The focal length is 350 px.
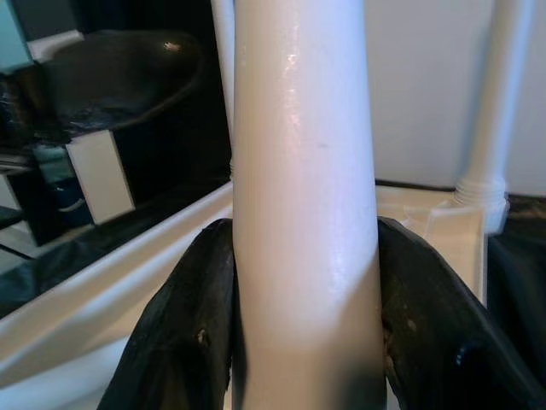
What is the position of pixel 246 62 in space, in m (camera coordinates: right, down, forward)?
(-0.006, -0.033, 0.081)

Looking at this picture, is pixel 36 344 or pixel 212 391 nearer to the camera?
pixel 212 391

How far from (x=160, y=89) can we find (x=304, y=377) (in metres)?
0.099

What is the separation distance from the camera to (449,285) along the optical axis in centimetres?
6.3

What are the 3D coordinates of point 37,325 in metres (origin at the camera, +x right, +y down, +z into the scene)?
(-0.192, 0.100, 0.278)

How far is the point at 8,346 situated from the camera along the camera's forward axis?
10.19 inches

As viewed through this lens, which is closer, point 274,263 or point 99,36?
point 274,263

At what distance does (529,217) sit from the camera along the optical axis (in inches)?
16.08

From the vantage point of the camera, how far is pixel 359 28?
82mm

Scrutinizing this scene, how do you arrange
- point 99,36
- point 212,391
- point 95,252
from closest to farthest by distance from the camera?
point 212,391 < point 99,36 < point 95,252

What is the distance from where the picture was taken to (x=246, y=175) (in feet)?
0.257

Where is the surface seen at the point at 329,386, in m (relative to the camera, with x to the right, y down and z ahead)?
(0.011, 0.037, 0.068)

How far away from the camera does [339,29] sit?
77 millimetres

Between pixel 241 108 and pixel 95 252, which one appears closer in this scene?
pixel 241 108

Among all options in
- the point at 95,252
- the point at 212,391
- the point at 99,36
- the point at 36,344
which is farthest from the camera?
the point at 95,252

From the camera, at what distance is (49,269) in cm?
40.9

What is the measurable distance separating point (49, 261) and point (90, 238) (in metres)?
0.062

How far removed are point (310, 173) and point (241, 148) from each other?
1.9 centimetres

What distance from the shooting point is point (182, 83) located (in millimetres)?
119

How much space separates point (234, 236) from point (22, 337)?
0.281 m

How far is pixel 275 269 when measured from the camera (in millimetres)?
72

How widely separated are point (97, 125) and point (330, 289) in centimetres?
10.1

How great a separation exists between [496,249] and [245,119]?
14.17 inches
